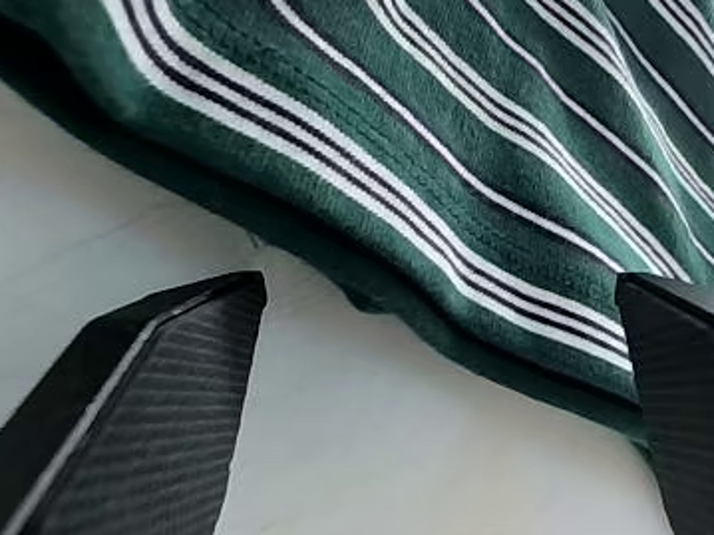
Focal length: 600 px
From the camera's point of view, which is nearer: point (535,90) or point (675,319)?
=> point (675,319)
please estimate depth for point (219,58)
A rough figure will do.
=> 86 mm
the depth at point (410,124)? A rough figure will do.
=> 109 mm
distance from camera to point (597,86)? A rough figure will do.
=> 145 mm
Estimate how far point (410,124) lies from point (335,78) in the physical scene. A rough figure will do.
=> 18 mm
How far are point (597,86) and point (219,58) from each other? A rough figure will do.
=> 100 mm
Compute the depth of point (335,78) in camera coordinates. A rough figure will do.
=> 98 mm
